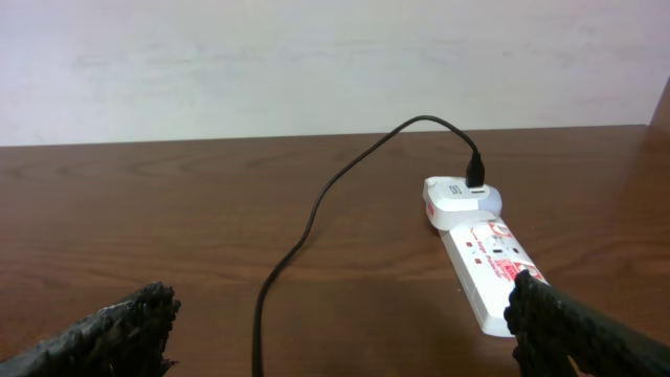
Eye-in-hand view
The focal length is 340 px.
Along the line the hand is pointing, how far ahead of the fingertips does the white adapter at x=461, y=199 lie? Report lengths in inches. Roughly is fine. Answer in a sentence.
Moving straight along its axis, the tool tip reaches the level of the white adapter at x=461, y=199 after 9 in.
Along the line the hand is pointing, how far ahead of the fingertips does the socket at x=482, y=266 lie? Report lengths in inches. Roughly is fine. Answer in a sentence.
Moving straight along its axis, the tool tip reaches the level of the socket at x=482, y=266 after 7 in.
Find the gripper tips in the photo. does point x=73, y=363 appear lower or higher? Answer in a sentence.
Point x=73, y=363 is lower in the photo.
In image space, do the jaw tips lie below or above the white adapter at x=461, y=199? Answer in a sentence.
The jaw tips appear below the white adapter at x=461, y=199 in the shot.
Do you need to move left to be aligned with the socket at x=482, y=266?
no
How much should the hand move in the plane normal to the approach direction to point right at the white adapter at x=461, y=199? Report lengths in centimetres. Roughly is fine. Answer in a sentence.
The alignment correction needed for the white adapter at x=461, y=199 in the gripper's own frame is 12 cm right and 8 cm down.
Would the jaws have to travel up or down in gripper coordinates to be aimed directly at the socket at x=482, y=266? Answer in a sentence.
In the gripper's own frame, pointing straight at the socket at x=482, y=266 requires the gripper to move down.
